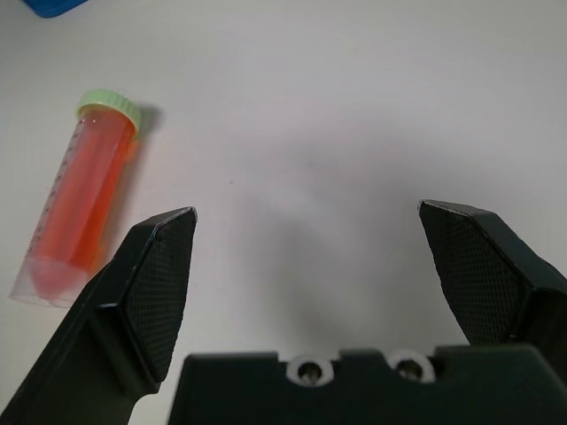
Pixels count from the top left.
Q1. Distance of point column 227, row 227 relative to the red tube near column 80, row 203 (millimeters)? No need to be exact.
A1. 72 millimeters

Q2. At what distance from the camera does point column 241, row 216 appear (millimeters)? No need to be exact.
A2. 169 millimeters

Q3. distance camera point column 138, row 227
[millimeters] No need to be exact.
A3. 75 millimeters

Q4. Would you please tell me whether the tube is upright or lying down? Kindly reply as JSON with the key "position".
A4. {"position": "lying down"}

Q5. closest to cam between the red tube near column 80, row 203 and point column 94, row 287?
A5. Point column 94, row 287

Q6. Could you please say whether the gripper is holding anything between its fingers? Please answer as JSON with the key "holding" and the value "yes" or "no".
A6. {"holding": "no"}

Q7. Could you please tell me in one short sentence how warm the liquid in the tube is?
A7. I'm sorry, but the photo can't show the liquid's temperature.

